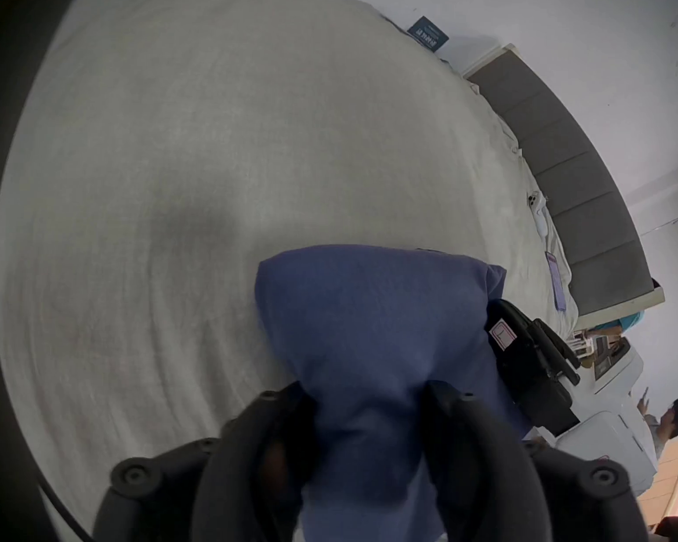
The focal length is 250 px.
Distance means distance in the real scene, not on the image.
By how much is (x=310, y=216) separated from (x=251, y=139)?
6.3 centimetres

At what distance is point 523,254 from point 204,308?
49.3 cm

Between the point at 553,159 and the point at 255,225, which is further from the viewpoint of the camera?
the point at 553,159

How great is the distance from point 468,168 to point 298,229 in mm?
318

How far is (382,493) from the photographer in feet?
0.24

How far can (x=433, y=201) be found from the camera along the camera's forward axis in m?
0.23

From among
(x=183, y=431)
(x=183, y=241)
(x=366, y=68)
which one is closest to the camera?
(x=183, y=431)

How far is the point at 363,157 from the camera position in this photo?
190 millimetres

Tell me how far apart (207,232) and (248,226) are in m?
0.02

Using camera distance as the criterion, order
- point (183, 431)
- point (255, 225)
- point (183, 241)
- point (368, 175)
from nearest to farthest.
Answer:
point (183, 431) < point (183, 241) < point (255, 225) < point (368, 175)

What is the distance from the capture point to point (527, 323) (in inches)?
6.39

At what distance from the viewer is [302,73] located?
0.598 ft

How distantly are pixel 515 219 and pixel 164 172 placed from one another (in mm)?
536

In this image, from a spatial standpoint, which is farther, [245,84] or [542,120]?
[542,120]

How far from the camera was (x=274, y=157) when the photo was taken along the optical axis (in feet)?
0.47

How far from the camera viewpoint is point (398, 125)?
243 mm

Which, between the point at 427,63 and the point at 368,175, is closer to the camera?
the point at 368,175

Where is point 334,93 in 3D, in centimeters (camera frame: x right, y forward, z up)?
(-1.0, 19.7, 16.6)

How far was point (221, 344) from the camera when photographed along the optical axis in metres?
0.10

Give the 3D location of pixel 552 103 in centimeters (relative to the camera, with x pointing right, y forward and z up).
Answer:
(74.3, 53.4, 62.7)

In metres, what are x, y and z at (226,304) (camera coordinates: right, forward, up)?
(-0.052, 0.107, -0.015)

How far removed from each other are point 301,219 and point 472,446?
135 mm

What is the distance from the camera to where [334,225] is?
154 mm
